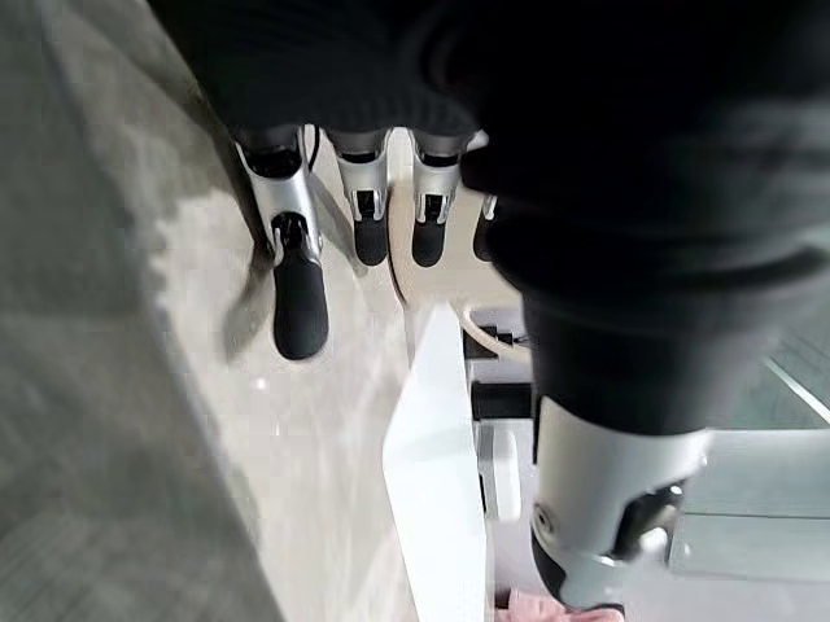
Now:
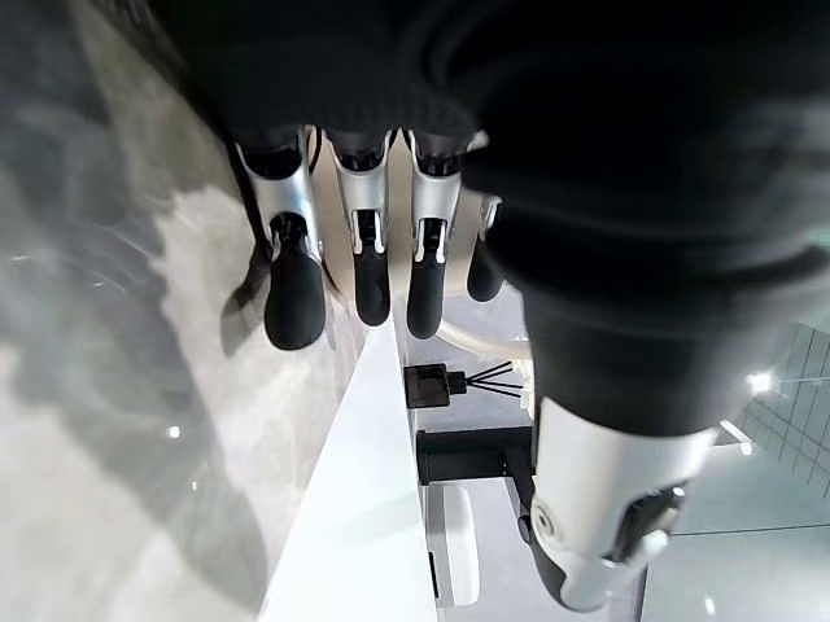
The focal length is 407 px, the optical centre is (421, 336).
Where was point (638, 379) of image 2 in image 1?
on the gripper
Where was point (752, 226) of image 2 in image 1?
on the gripper
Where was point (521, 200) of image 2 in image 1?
on the gripper
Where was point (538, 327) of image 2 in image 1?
on the gripper
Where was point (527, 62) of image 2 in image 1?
on the gripper
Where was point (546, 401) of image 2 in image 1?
on the gripper
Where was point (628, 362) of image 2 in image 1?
on the gripper
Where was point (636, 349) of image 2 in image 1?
on the gripper
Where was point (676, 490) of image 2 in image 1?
on the gripper
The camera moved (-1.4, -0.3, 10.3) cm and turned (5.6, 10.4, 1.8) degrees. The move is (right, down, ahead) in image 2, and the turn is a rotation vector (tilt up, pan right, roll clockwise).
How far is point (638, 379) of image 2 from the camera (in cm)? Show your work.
In image 1: it moves with the camera, so can't triangulate
Depth ~ 7.8 cm
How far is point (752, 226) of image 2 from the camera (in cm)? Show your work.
In image 1: it moves with the camera, so can't triangulate
Depth ~ 5.3 cm
